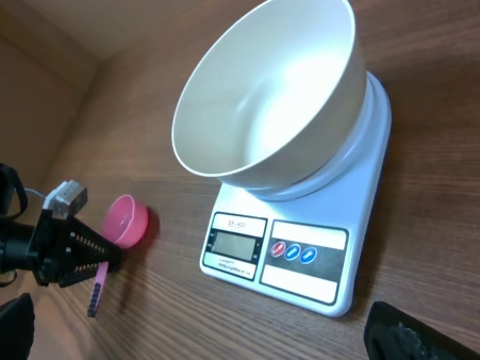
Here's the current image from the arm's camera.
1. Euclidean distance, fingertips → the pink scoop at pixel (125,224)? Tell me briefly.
My estimate: 40.5 cm.
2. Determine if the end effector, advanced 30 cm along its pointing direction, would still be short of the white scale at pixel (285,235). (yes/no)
No.
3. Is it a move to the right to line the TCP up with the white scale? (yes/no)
Yes.
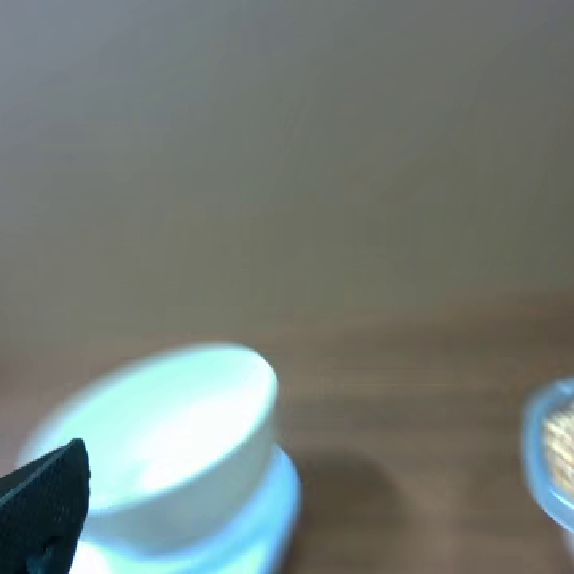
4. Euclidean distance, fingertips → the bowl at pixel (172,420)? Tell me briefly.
My estimate: 35.7 cm.
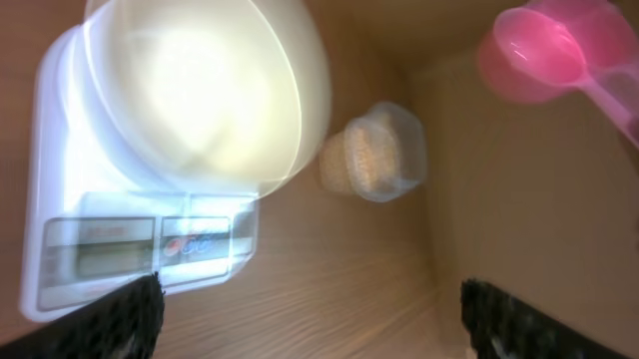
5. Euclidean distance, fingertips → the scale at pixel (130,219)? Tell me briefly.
My estimate: 19.1 cm.
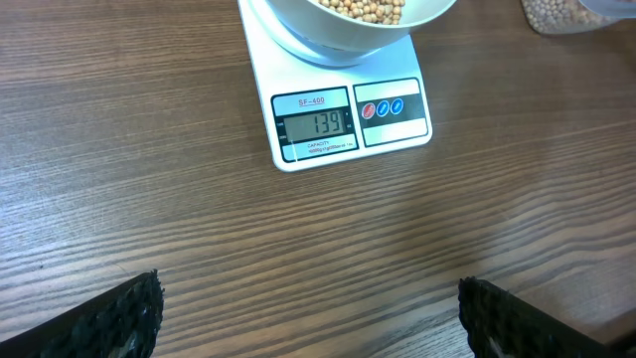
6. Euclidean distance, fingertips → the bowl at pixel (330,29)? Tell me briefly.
My estimate: 17.3 cm.
